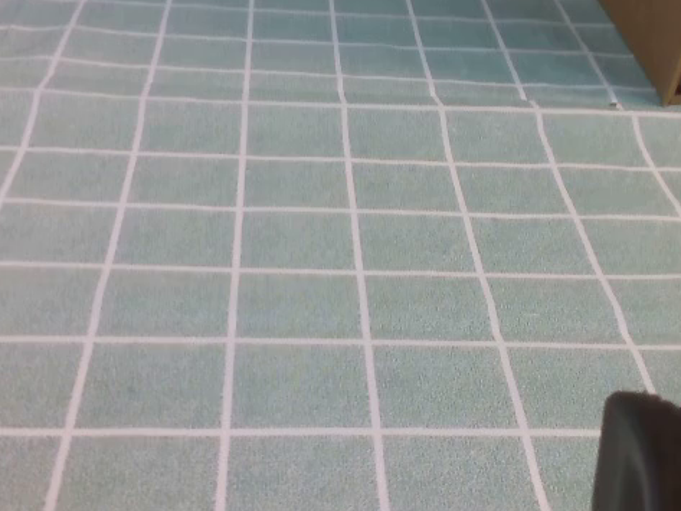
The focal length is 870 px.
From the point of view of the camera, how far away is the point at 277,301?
261 millimetres

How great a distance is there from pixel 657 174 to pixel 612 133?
0.033 m

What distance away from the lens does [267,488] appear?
0.207m

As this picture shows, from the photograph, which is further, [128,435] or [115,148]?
[115,148]

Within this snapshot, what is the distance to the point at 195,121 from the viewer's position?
0.347 m

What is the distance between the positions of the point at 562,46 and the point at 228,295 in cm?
24.4

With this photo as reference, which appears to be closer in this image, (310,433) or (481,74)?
(310,433)

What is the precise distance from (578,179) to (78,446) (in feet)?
0.669

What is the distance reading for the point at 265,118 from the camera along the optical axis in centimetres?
35.2

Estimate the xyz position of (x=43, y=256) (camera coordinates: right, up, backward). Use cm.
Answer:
(-9.2, 0.0, -27.5)

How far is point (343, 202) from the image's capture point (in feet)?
1.002

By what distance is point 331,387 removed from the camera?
23.4cm

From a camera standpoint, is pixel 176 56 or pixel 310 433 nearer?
pixel 310 433

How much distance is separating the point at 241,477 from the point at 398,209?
0.125 m

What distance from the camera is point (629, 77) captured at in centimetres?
40.3

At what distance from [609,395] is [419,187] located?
11.0 cm

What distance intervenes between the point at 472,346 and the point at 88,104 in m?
0.195

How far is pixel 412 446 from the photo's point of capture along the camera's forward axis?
219 millimetres

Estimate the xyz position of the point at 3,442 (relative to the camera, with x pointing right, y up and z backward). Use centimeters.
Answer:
(-8.2, -4.6, -21.6)

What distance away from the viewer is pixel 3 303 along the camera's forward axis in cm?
25.7

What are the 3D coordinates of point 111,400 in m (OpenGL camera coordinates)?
(-0.059, -0.038, -0.227)
